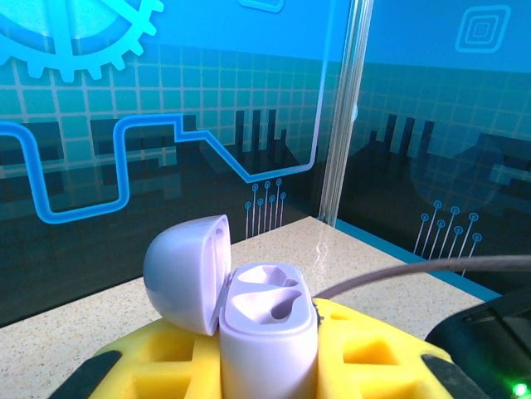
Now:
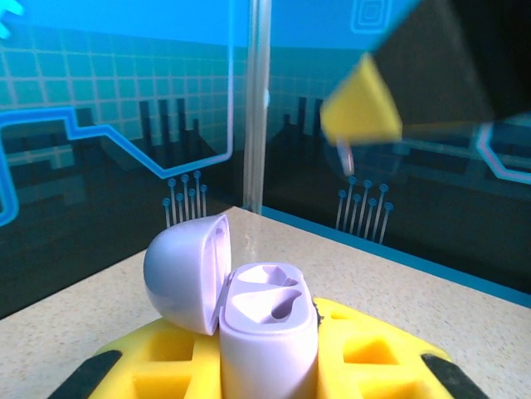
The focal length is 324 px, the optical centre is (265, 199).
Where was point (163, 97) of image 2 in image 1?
[258, 108]
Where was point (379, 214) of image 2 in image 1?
[464, 244]
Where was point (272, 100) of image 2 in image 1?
[360, 115]
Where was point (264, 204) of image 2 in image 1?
[339, 218]
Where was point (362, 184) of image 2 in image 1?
[449, 210]
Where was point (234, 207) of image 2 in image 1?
[309, 217]
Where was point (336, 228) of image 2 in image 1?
[413, 252]
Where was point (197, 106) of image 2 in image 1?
[287, 117]
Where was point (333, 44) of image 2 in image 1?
[432, 62]
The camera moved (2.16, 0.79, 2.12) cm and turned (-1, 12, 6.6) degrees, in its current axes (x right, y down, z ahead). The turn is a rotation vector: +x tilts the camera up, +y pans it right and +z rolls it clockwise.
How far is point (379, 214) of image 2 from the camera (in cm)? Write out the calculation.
Same point in image 1: (464, 244)
Lens distortion: small
Corrected for the turn = (464, 244) rotated by (1, -12, -6.6) degrees = (383, 217)
Parallax in x = 383 - 379 = 4 px, too small to triangulate
Depth by eye ≈ 73.2 cm
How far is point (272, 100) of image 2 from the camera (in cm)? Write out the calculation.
Same point in image 1: (360, 115)
Lens distortion: small
Corrected for the turn = (360, 115) rotated by (1, -12, -6.6) degrees = (280, 106)
Parallax in x = 280 - 272 = 8 px, too small to triangulate
Depth by eye ≈ 80.4 cm
